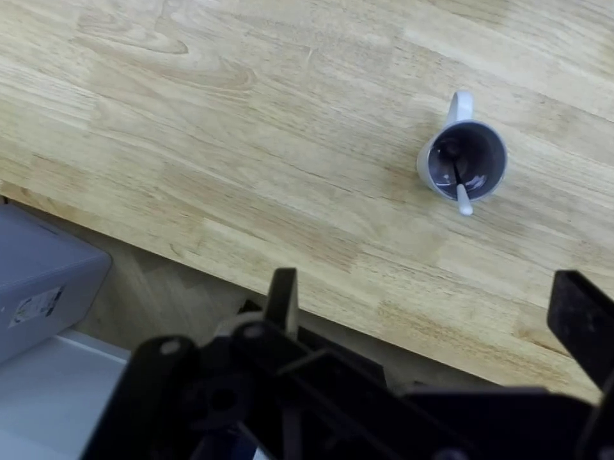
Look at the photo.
Along the camera's viewing axis, the grey box near column 23, row 268 is one hundred eight centimetres out.
The camera depth at point column 363, row 286 is sixty-three centimetres.
The image puts the handle near column 464, row 199 at a depth of forty-six centimetres.
Along the camera's viewing axis, point column 234, row 234 is sixty-four centimetres out.
Of point column 54, row 29 and point column 38, row 284, the one nearer the lens is point column 54, row 29.
Between point column 194, row 429 and point column 536, row 181, the one lying at greater depth is point column 536, row 181.
In this image, the depth of point column 229, row 84 is roughly sixty-one centimetres.
